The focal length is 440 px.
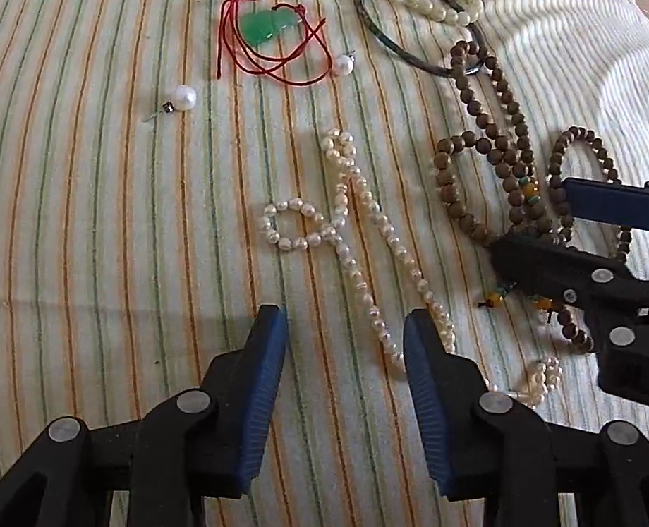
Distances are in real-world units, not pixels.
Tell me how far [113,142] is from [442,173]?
0.119 meters

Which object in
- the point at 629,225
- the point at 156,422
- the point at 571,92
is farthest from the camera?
the point at 571,92

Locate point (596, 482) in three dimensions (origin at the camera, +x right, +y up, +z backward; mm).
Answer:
(49, -43, -62)

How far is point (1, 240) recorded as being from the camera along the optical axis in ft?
0.352

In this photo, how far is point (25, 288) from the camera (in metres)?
0.107

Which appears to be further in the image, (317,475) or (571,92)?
(571,92)

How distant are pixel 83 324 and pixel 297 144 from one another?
9.1cm

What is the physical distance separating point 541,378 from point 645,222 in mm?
80

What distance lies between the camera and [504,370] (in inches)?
5.74

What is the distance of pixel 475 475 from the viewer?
6.6cm

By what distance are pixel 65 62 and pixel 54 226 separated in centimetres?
6.5

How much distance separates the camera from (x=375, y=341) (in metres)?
0.135

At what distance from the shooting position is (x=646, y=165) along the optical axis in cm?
21.1

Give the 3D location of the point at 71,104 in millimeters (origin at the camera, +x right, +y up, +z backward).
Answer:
(-88, 52, -124)

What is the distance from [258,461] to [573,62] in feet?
0.880

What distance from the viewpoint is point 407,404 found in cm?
13.2

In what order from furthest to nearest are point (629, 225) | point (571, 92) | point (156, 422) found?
point (571, 92), point (629, 225), point (156, 422)

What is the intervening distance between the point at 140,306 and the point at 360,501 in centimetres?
8.7

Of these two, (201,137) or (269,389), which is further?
(201,137)

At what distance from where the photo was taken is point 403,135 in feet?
0.518

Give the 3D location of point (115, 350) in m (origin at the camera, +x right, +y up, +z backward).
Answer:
(-0.059, -0.026, -0.112)

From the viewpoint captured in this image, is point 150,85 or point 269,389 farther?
point 150,85

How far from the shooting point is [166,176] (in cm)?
12.9
